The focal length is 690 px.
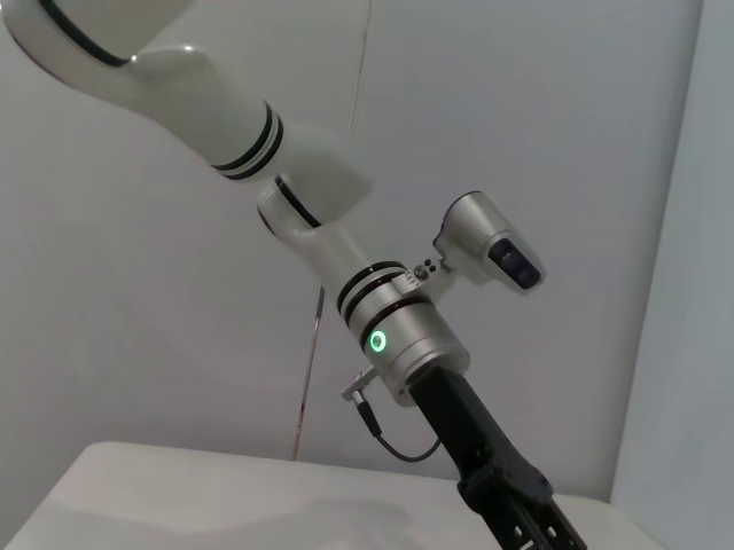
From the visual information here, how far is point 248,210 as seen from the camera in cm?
71.7

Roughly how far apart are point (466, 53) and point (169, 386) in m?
0.462

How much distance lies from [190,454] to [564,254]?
440mm

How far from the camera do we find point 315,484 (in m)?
0.678

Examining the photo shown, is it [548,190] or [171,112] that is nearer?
[171,112]

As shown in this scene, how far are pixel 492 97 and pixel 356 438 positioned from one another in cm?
39.0

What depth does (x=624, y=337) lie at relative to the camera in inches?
30.01

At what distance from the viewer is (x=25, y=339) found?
27.89 inches

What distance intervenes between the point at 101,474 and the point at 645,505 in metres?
0.523

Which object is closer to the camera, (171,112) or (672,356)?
(171,112)

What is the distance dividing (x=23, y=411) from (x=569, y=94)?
2.132 feet

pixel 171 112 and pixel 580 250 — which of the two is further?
pixel 580 250

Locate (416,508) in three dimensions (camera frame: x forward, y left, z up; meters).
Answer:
(0.661, -0.040, -0.219)

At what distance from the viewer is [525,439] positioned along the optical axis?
772mm

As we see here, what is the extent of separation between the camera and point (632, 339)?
762 millimetres

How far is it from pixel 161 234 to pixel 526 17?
1.429 feet

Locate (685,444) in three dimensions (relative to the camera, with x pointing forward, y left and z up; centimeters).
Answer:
(65.9, -29.2, -15.7)

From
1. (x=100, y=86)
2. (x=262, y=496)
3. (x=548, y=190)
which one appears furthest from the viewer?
(x=548, y=190)

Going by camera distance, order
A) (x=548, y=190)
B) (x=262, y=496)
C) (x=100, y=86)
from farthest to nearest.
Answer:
(x=548, y=190)
(x=262, y=496)
(x=100, y=86)

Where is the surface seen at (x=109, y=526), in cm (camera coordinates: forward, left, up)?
(52.7, 19.9, -18.8)

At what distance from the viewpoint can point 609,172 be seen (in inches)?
29.20

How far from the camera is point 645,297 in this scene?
755 millimetres

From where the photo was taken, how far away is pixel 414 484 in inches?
28.55
